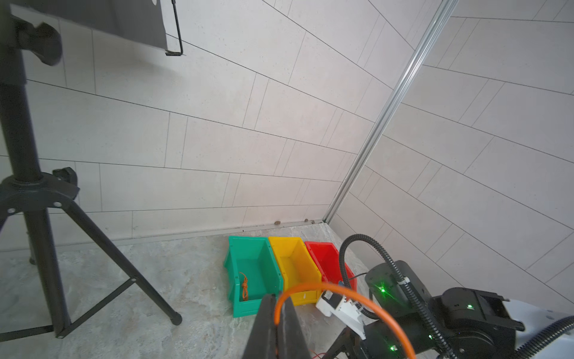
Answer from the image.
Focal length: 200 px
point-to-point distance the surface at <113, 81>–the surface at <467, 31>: 93.0 centimeters
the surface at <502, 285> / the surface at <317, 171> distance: 59.2 centimeters
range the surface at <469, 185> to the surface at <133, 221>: 95.3 centimeters
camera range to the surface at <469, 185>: 59.1 centimeters
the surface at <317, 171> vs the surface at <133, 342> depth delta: 41.6 centimeters
